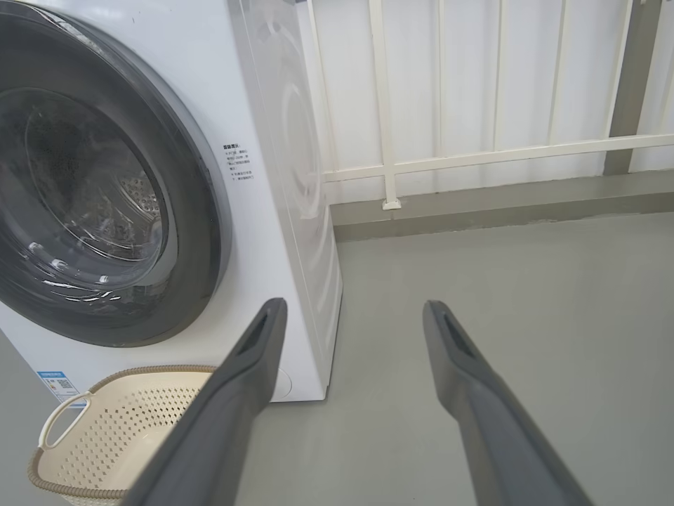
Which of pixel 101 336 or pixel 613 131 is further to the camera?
pixel 613 131

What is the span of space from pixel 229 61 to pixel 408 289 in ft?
2.29

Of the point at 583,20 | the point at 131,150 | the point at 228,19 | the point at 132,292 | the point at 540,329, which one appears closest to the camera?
the point at 228,19

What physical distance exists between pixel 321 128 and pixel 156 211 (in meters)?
0.78

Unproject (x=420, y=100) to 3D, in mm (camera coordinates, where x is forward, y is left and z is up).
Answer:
(1132, -280, 506)

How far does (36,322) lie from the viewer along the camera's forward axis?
0.54m

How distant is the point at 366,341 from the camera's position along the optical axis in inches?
30.23

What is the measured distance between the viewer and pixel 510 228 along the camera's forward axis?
1.15m

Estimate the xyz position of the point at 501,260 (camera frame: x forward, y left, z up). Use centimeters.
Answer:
(97.8, -47.4, -2.2)

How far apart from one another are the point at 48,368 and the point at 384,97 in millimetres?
1073

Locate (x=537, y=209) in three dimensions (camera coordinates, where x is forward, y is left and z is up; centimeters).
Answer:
(113.0, -67.0, 14.4)

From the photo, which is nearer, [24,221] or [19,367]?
[24,221]

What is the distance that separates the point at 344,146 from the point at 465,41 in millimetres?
493

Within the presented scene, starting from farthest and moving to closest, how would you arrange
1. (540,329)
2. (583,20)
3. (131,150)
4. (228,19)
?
(583,20)
(540,329)
(131,150)
(228,19)

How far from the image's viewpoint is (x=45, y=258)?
53.7 centimetres

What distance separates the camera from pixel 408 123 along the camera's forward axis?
46.07 inches

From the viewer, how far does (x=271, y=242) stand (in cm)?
47.5

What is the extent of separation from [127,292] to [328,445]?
1.293 feet

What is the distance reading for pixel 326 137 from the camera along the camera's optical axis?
116.7 cm

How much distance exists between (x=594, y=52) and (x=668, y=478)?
115.7 centimetres

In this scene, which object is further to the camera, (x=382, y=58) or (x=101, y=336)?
(x=382, y=58)

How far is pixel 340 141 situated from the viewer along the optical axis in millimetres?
1187

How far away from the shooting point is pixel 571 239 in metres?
1.02
